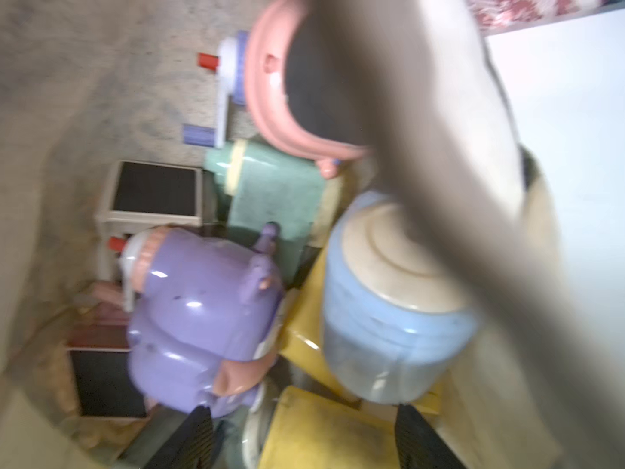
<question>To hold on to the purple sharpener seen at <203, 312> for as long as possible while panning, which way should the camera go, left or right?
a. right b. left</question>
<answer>b</answer>
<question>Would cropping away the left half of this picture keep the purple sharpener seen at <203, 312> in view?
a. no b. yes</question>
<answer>a</answer>
